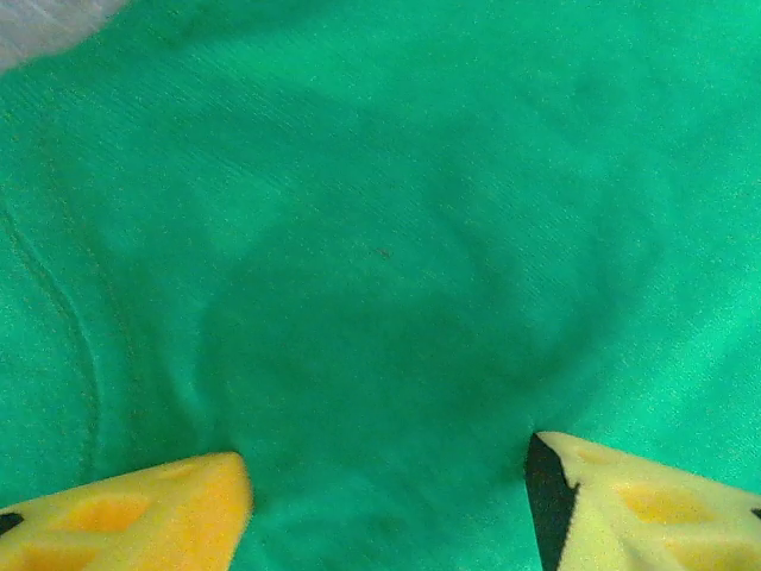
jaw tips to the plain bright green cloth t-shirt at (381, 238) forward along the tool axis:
0.013 m
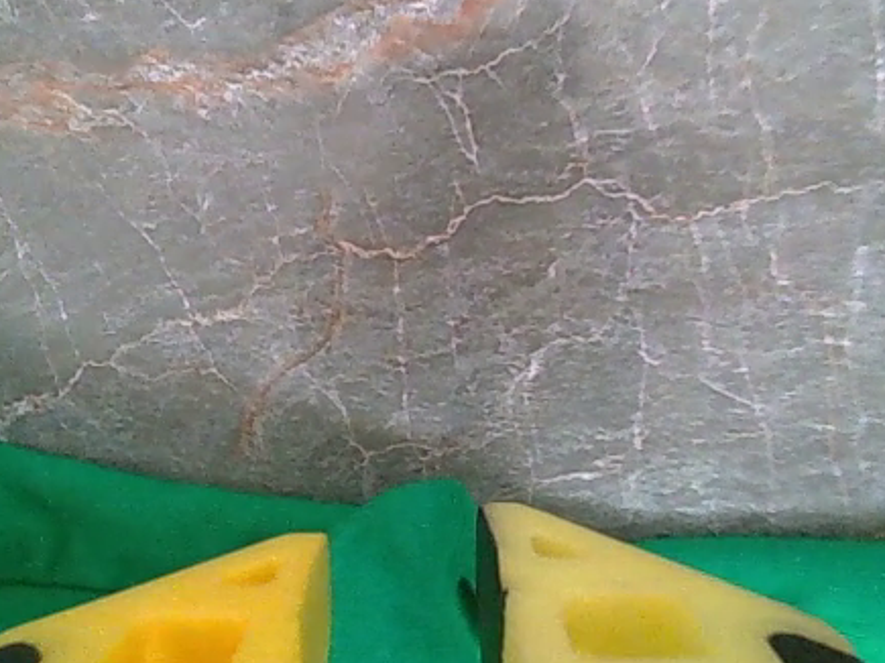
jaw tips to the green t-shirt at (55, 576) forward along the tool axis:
0.022 m
